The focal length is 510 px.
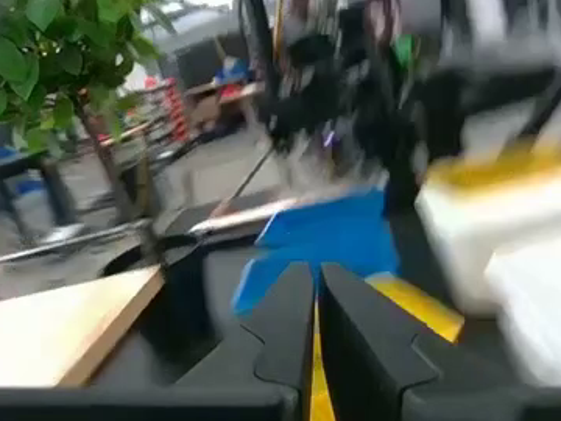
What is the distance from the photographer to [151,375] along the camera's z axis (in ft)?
1.472

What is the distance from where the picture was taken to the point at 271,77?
604 millimetres

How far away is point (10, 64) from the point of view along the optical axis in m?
0.394

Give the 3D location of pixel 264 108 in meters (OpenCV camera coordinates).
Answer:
(-0.021, -0.130, 0.636)

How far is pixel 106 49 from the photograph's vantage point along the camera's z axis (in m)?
0.427

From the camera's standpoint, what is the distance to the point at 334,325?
8.6cm

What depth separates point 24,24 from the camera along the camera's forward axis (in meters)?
0.389

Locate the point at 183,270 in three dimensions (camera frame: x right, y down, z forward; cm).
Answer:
(-12.2, 7.4, 63.0)

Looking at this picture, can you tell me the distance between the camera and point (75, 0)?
39.2 centimetres

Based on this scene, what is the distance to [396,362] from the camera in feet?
0.211

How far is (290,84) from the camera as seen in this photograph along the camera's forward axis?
60.7cm

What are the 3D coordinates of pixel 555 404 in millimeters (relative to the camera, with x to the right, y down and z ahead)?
(19, 13, 35)
